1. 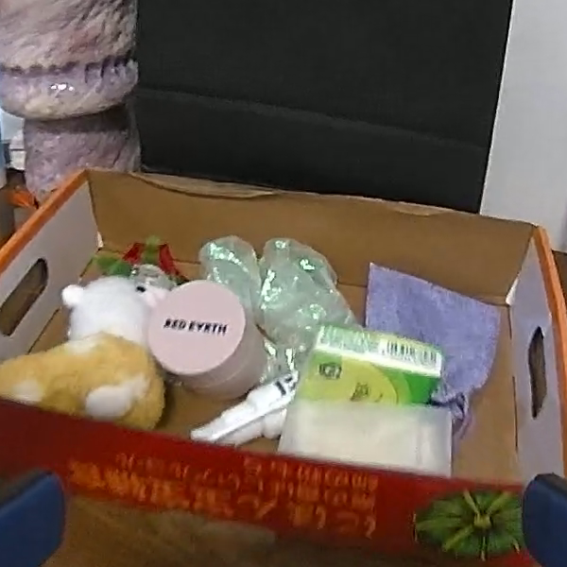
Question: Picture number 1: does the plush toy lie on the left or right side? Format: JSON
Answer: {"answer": "left"}

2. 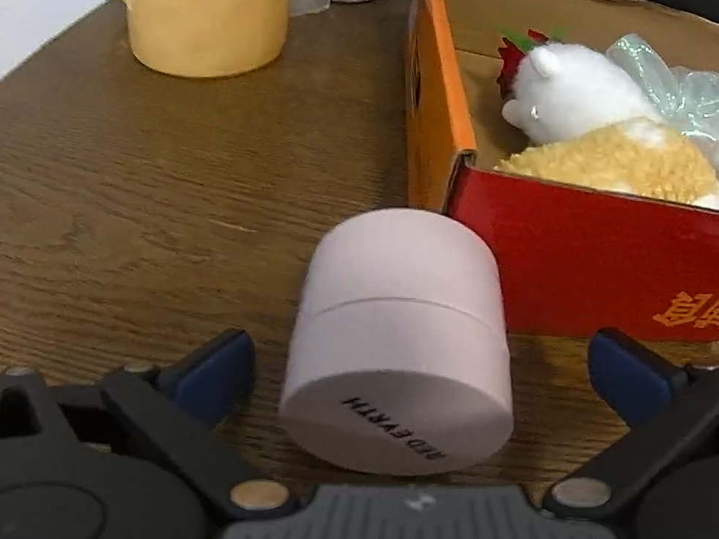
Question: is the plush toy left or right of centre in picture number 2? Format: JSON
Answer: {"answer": "right"}

